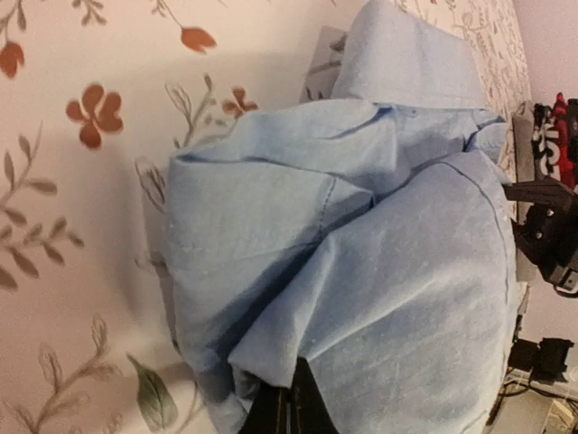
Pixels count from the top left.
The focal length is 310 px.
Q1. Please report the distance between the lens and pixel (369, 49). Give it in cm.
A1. Approximately 10.9 cm

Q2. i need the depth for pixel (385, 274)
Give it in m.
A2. Approximately 0.109 m

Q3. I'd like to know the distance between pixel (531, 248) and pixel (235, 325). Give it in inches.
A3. Approximately 9.6 in

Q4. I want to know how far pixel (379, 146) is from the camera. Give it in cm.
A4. Approximately 12.4 cm

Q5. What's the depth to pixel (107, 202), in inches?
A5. Approximately 2.9 in

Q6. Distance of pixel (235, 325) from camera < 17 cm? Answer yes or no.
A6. Yes

